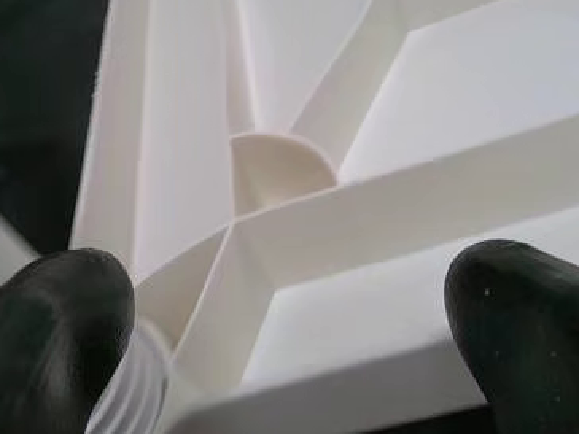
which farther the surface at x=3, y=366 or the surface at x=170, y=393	The surface at x=170, y=393
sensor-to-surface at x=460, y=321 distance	10.0 centimetres
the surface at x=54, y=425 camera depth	6.8 centimetres
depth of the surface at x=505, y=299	8.7 centimetres
